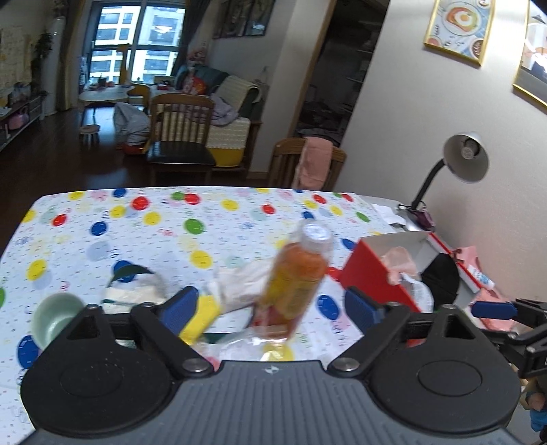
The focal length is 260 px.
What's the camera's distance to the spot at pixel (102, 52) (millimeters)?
About 2806 millimeters from the camera.
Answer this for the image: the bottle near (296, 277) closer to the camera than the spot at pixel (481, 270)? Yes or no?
yes
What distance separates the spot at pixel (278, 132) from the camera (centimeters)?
215.1 centimeters, roughly.
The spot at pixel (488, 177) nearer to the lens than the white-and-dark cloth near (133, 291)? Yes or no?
no
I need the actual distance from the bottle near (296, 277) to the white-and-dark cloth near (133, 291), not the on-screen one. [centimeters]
I get 21.9 centimeters.
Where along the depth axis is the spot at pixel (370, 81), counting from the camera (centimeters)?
103.4 centimeters.
